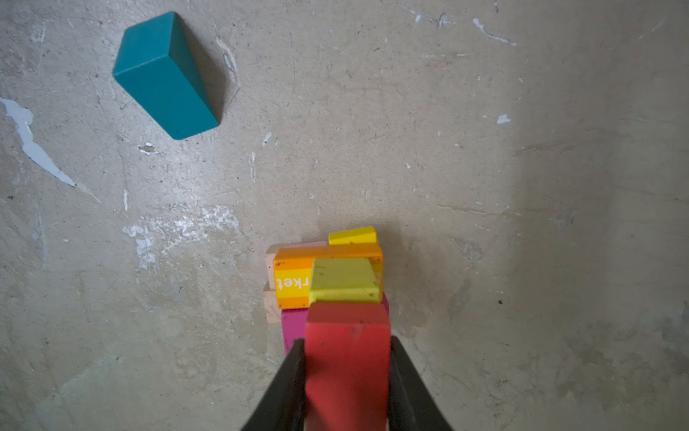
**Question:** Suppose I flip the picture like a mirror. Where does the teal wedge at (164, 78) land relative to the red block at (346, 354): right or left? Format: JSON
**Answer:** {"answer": "right"}

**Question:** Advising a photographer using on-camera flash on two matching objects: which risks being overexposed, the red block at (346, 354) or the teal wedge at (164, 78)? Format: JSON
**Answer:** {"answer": "the red block"}

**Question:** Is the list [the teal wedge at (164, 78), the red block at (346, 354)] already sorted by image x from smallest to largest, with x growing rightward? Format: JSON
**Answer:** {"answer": "yes"}

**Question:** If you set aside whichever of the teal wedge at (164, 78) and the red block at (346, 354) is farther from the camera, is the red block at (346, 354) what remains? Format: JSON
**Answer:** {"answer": "yes"}

